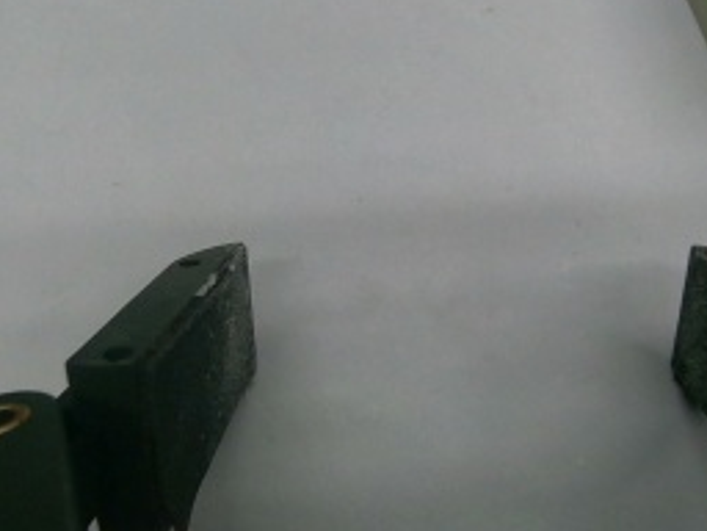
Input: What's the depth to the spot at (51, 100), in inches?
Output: I'd say 5 in.
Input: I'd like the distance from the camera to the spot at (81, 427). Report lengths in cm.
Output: That's 6 cm.
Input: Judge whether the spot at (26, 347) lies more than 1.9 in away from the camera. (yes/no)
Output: Yes.
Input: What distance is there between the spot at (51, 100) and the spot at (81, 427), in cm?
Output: ~10 cm
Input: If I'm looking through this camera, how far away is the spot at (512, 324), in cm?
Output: 10 cm or so.
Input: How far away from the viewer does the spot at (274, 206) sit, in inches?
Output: Close to 5 in.
